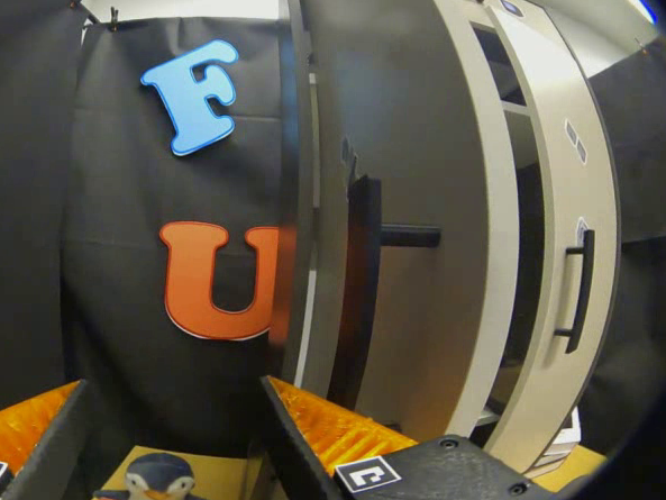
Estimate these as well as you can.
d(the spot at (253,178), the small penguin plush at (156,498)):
71.9 centimeters
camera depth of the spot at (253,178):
76.9 centimeters
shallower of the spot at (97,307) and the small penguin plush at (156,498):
The small penguin plush at (156,498)
